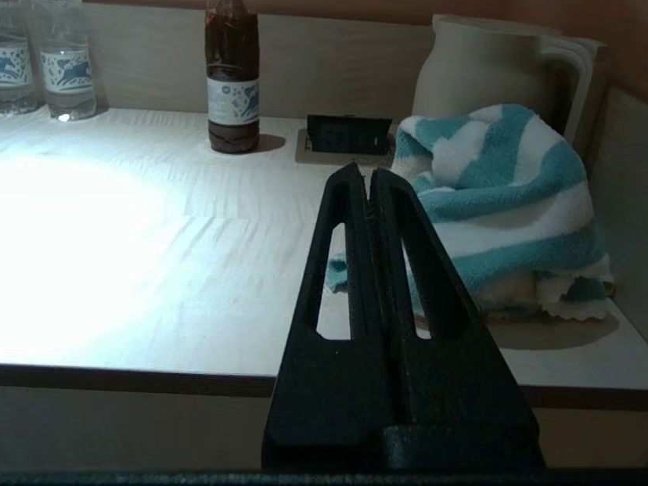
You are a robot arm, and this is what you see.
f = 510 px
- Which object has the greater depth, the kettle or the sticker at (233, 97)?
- the sticker
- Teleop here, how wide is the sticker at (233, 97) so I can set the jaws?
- about 0.060 m
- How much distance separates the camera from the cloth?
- about 0.374 m
